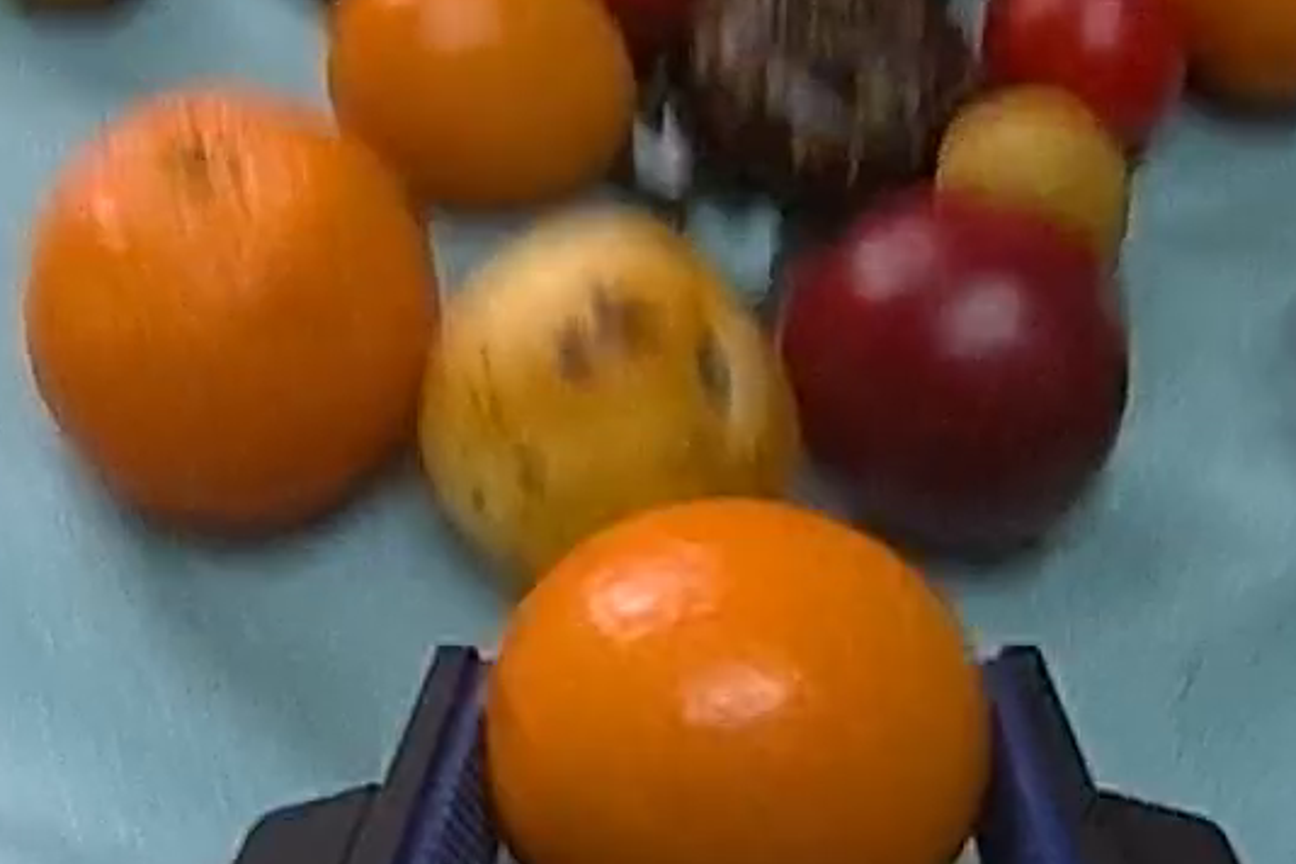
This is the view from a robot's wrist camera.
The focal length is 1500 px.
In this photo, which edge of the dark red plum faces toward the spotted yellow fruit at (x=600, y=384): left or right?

Left.

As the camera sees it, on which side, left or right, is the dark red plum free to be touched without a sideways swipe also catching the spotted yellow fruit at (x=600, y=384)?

Right.

